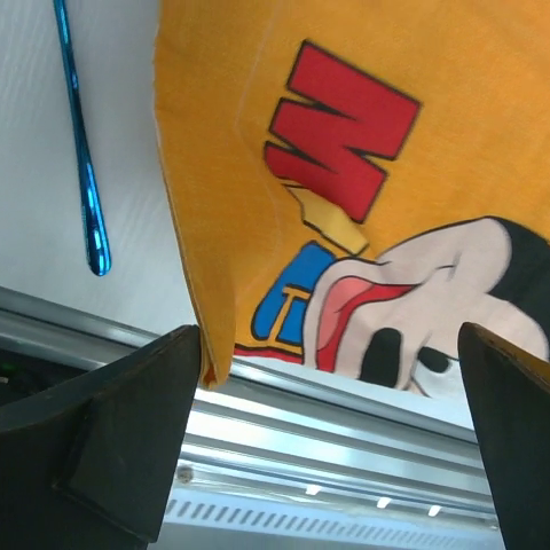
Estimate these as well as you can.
> Poking the blue fork at [96, 240] so it moves toward the image's vertical centre line: right or left side?
Left.
> Suppose someone nudged the blue fork at [96, 240] farther from the gripper. In the camera's view, would it shift right or left?
Left.
